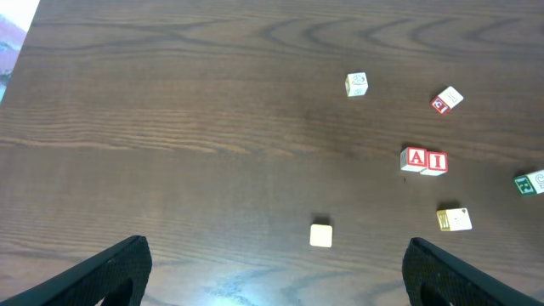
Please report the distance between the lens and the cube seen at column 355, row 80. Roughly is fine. about 0.47 meters
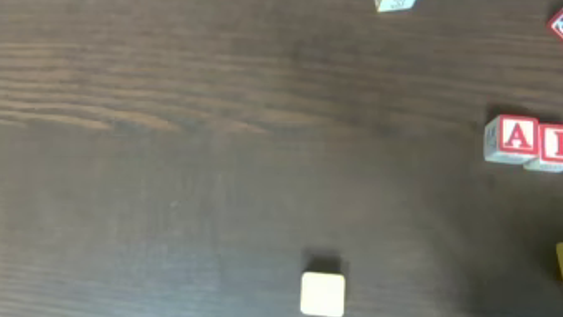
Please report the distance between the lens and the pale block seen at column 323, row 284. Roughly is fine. about 0.39 meters
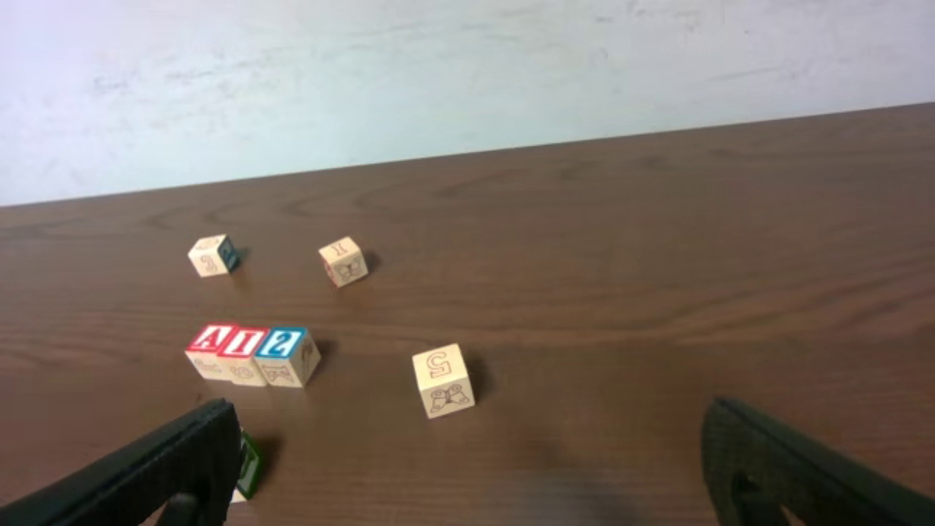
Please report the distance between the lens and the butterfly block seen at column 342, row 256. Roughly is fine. about 0.41 meters
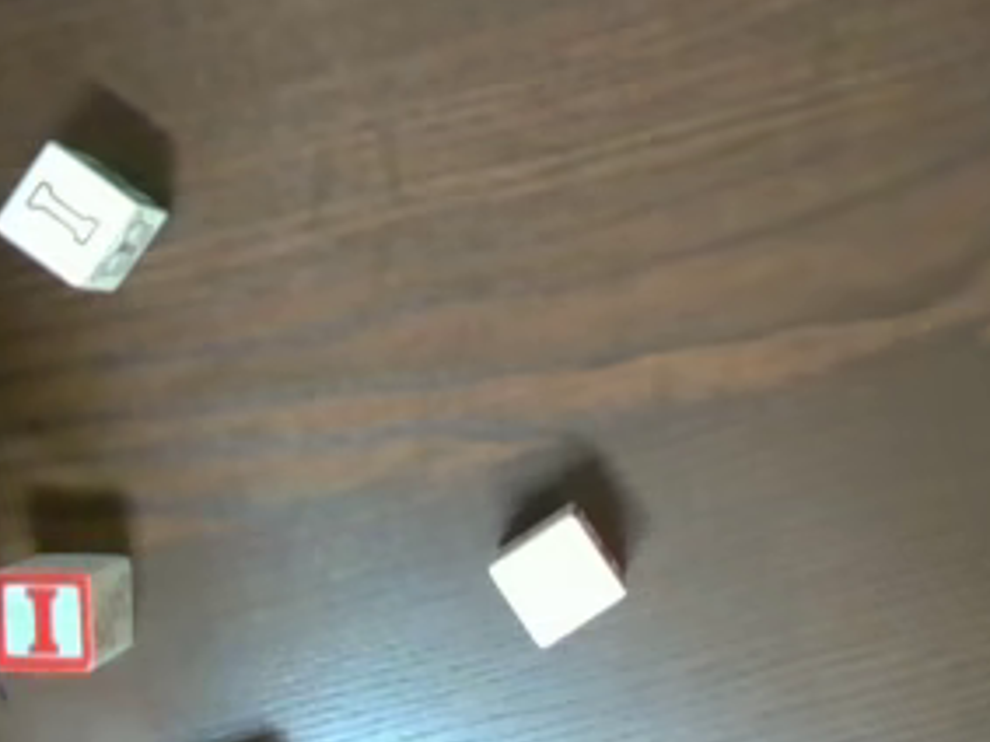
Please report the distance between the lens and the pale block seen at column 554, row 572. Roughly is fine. about 0.34 meters
